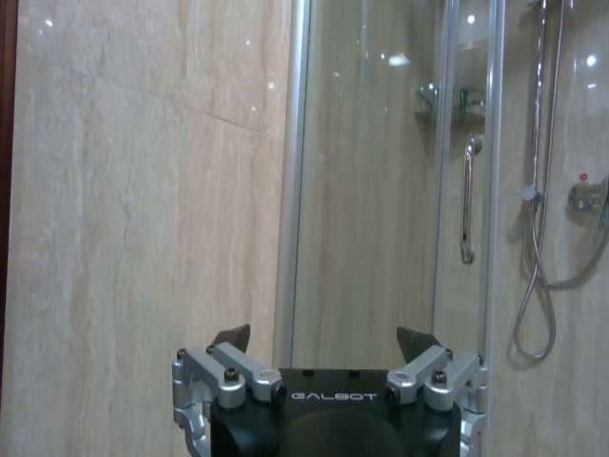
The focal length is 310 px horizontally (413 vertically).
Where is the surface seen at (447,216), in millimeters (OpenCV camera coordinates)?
(225, -14, 509)

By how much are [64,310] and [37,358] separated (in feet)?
0.190

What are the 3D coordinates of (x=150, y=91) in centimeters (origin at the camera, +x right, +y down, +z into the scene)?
(-28.8, -18.3, 55.2)

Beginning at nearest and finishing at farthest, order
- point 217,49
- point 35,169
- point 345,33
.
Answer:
point 35,169 < point 217,49 < point 345,33

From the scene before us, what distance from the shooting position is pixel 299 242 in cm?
74.5

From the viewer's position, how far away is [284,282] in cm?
73.7

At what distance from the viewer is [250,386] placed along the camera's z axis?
130 mm

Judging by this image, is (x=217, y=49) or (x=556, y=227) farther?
(x=556, y=227)

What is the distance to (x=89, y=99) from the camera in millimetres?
491

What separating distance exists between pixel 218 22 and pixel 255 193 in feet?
0.907

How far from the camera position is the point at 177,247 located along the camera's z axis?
589 mm

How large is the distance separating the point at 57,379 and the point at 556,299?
1297 millimetres

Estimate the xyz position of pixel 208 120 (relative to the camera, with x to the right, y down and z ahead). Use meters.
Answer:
(-0.208, -0.165, 0.628)

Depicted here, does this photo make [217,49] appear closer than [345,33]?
Yes

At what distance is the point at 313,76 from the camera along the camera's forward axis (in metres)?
0.754

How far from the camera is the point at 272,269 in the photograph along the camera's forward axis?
0.747m

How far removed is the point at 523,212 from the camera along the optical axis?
108.2 cm

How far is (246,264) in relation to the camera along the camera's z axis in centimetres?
69.6

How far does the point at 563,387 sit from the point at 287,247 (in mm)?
944

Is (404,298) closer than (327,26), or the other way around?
(404,298)

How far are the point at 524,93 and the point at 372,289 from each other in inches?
37.05

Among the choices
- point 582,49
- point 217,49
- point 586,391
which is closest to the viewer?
point 217,49

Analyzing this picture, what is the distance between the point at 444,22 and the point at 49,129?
64.4 cm
